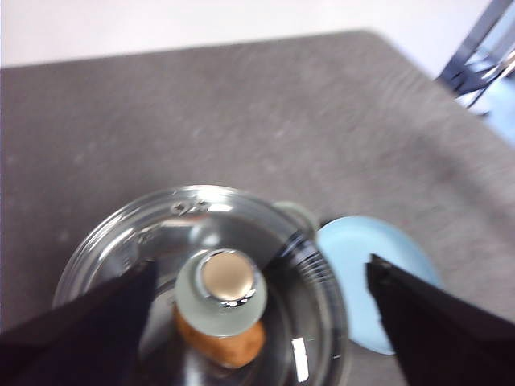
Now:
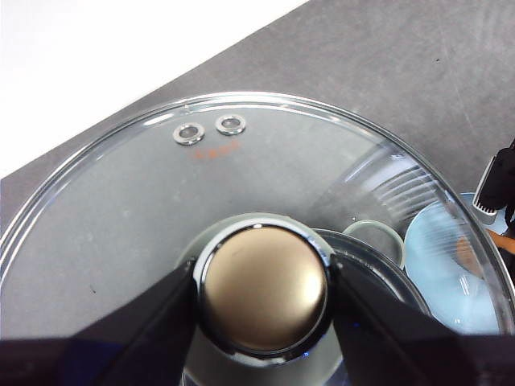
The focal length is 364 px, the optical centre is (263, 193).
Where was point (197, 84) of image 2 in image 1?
[129, 67]
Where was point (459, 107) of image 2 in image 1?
[362, 157]
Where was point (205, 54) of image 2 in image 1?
[145, 44]
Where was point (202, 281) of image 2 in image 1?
moved
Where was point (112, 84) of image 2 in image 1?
[36, 30]
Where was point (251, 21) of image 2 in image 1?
[198, 33]
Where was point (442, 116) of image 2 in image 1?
[348, 159]
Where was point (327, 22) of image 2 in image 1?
[265, 61]
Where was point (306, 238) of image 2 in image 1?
moved
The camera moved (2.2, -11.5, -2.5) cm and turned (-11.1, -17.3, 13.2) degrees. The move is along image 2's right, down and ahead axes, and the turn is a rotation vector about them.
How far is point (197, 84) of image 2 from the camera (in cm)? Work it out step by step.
Match in image 1: (129, 67)
Lens distortion: small
With the camera's turn undone = (129, 67) rotated by (11.1, 17.3, -13.2) degrees = (205, 18)
Parallax in y = 18 − 84 = -66 px
Pixels from centre = 18 − 193 = -175 px
Depth = (focal length × move down − pixels from centre × move ahead) / parallax = (364 × (-11.5) − (-175) × (-2.5)) / (-66) = (-4186 − 437.5) / (-66) = -4623.5 / (-66) = 70.1 cm
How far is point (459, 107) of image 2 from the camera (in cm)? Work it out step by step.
Match in image 1: (362, 157)
Lens distortion: small
With the camera's turn undone = (362, 157) rotated by (11.1, 17.3, -13.2) degrees = (480, 32)
Parallax in y = 32 − 107 = -75 px
Pixels from centre = 32 − 193 = -161 px
Depth = (focal length × move down − pixels from centre × move ahead) / parallax = (364 × (-11.5) − (-161) × (-2.5)) / (-75) = (-4186 − 402.5) / (-75) = -4588.5 / (-75) = 61.2 cm
